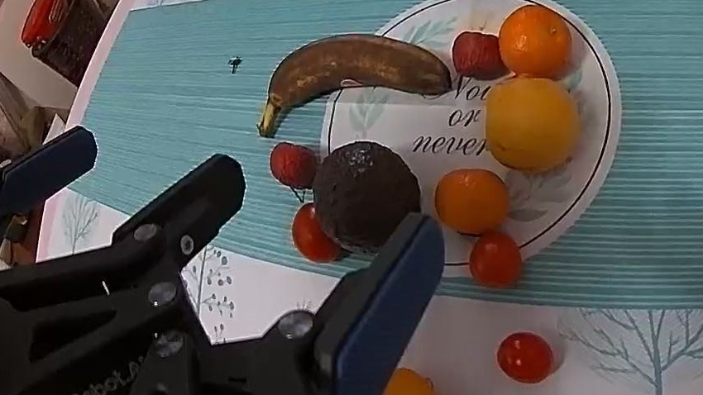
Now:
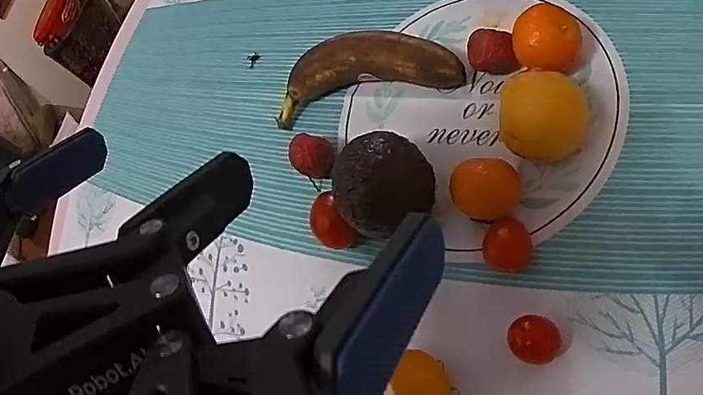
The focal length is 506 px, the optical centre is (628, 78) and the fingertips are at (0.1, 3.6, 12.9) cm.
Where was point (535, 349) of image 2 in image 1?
[526, 367]
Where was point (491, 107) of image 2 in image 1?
[478, 114]
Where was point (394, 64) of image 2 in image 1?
[378, 70]
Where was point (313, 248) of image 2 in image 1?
[296, 261]
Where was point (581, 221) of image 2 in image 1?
[572, 234]
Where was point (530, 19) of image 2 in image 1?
[518, 21]
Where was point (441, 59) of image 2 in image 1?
[425, 64]
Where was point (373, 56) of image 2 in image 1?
[356, 61]
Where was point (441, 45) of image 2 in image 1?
[425, 49]
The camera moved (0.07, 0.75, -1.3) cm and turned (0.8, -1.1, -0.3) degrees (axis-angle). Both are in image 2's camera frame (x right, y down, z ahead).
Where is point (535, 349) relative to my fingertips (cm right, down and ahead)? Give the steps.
Same point in image 1: (526, 367)
Lens distortion: too large to triangulate
Depth by eye ≈ 22.5 cm
Right of the camera ≈ -4.7 cm
Down from the camera ≈ 13.6 cm
From the fingertips = (right, down, depth) - fingertips = (-4.7, 13.6, 22.5) - (0.1, 3.6, 12.9) = (-4.8, 10.0, 9.6) cm
Between the fingers? no
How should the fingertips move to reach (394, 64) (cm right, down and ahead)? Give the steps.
Same point in image 1: (378, 70)
Lens distortion: large, but it has little effect on this depth
With the camera's turn undone = (378, 70) rotated by (-0.8, 1.1, 0.3) degrees = (390, 76)
Parallax in y = 76 - 64 = 12 px
Pixels from centre = 76 - 78 = -2 px
Depth = (focal length * move down - pixels from centre * move ahead) / parallax = (506 * 0.75 - (-2) * (-1.3)) / 12 = (379.5 - 2.6) / 12 = 376.9 / 12 = 31.4 cm
Right of the camera ≈ -15.7 cm
Down from the camera ≈ -0.9 cm
From the fingertips = (right, down, depth) - fingertips = (-15.7, -0.9, 31.4) - (0.1, 3.6, 12.9) = (-15.8, -4.5, 18.5) cm
Between the fingers? no
